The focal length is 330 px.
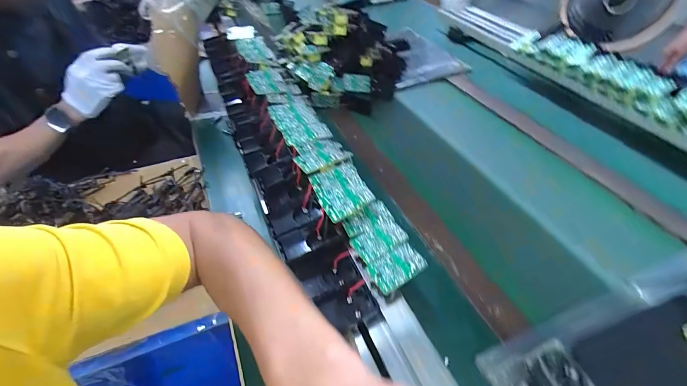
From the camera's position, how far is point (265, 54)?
0.757 meters

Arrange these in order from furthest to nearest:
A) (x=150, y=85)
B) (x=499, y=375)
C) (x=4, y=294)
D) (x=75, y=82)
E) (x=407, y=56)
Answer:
1. (x=407, y=56)
2. (x=150, y=85)
3. (x=75, y=82)
4. (x=499, y=375)
5. (x=4, y=294)

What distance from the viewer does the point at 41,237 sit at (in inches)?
8.84

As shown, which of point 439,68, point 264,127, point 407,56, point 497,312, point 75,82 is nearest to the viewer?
point 497,312

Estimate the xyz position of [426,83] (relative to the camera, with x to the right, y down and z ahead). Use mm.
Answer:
(214, -284, 855)

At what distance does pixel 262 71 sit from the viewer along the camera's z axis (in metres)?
0.672

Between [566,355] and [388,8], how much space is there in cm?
138.2

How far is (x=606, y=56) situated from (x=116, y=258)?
0.922 m

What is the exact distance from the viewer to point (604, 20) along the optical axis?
857 millimetres

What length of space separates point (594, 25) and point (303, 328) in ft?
3.592

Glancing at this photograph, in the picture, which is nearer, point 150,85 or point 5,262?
point 5,262

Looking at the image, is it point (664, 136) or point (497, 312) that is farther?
point (664, 136)

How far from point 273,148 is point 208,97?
44.4 centimetres

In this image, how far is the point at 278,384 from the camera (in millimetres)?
203

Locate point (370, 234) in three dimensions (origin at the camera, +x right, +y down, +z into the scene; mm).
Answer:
(33, 51, 405)

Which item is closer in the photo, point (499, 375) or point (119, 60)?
point (499, 375)

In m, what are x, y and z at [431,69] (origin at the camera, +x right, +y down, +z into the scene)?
(0.230, -0.324, 0.868)

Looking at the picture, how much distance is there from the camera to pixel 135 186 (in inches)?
24.27

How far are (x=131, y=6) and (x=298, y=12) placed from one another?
581 millimetres

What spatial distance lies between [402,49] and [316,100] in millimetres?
367

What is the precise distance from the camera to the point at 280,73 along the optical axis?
2.239 feet

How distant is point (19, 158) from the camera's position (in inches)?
27.77

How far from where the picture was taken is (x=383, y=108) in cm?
74.7
